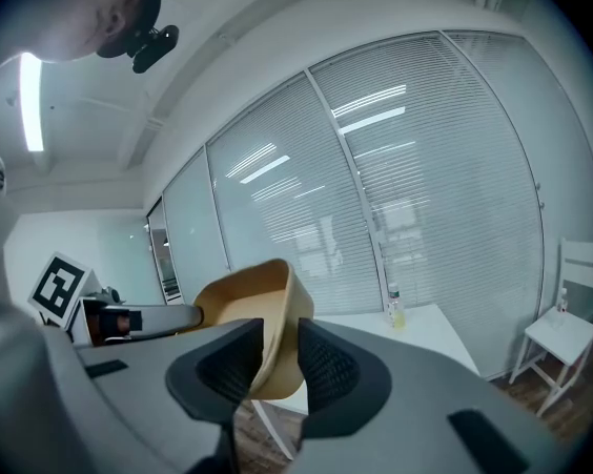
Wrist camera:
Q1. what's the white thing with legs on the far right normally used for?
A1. sitting on

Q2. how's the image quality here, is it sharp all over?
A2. it's a bit soft and hazy, with dark corners and strong fisheye distortion.

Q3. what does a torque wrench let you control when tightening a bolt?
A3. how much torque you apply

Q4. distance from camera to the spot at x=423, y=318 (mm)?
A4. Maybe 562 millimeters.

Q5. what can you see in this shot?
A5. there's a tan bin, black gripper fingers, a black and white square marker, bottles, a white table, a white chair and glass panels with blinds.

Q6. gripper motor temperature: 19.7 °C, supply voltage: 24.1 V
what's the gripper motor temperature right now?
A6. the gripper motor is at 19.7 °C.

